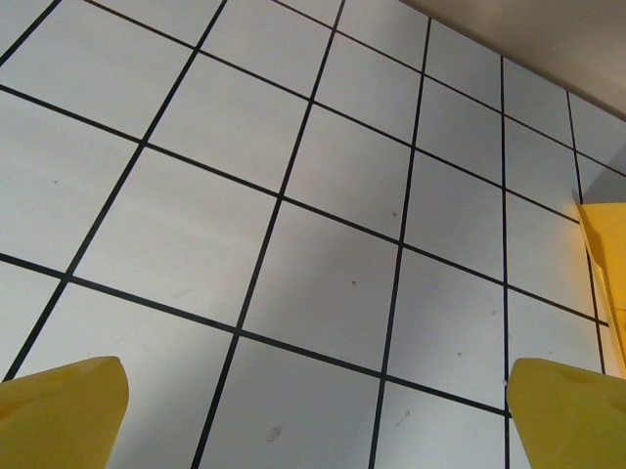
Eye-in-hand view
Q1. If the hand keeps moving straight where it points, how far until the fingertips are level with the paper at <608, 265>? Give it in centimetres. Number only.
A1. 24.7

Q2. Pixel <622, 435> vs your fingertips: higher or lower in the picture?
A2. lower

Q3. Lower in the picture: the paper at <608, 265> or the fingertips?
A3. the fingertips

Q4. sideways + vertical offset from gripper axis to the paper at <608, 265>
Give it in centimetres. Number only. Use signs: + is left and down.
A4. [-28.0, 11.4]

